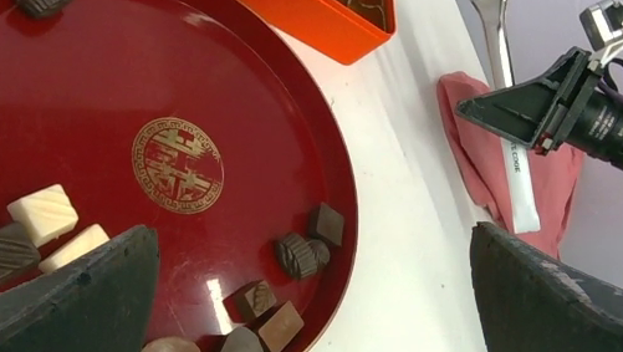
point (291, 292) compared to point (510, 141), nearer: point (291, 292)
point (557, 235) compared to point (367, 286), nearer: point (367, 286)
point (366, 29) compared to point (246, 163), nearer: point (246, 163)
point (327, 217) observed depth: 42 cm
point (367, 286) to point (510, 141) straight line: 20 cm
